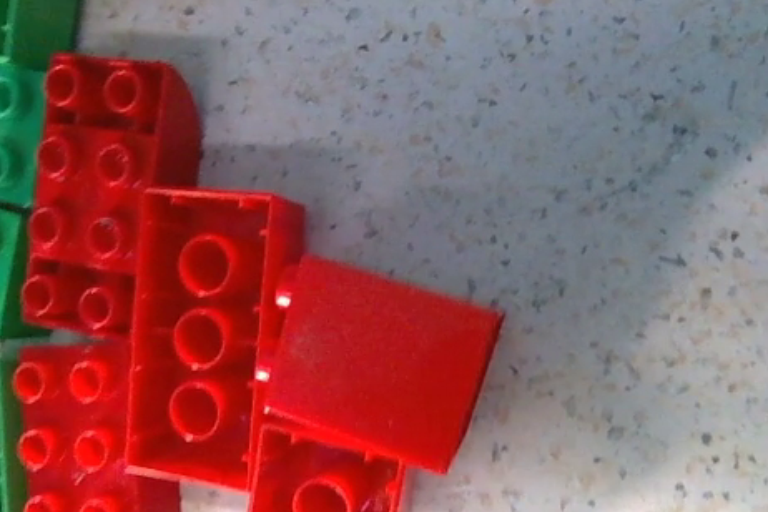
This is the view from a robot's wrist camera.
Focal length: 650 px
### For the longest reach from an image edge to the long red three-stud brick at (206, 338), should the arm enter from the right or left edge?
right

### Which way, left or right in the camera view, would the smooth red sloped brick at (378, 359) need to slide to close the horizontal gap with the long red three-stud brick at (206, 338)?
left

